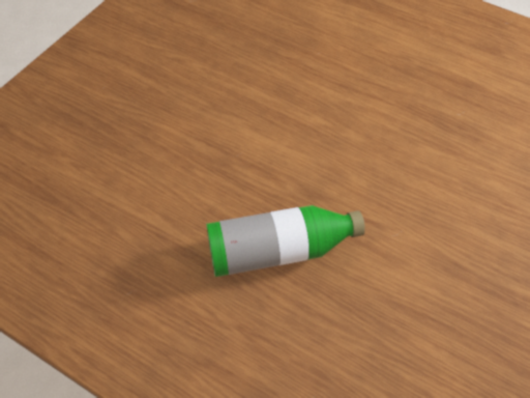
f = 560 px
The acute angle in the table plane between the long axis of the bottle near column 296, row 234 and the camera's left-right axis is 12 deg.
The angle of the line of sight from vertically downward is 33 deg.
